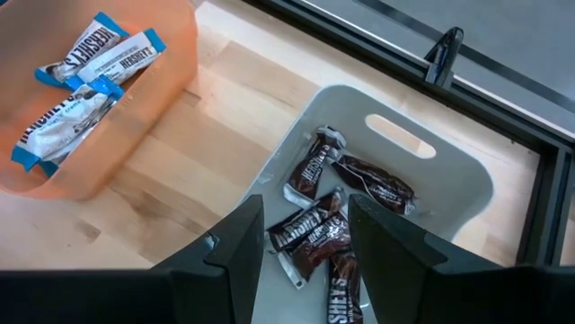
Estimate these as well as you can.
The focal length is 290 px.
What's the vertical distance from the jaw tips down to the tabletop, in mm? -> 145 mm
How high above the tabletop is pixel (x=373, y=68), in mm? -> 0 mm
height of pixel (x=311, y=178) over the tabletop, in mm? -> 19 mm
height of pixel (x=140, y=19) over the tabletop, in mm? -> 18 mm
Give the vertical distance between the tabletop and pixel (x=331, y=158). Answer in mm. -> 22 mm
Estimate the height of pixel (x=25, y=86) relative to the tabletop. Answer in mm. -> 17 mm
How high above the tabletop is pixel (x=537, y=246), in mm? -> 15 mm
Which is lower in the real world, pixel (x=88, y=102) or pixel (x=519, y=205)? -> pixel (x=519, y=205)
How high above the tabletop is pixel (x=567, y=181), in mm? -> 19 mm
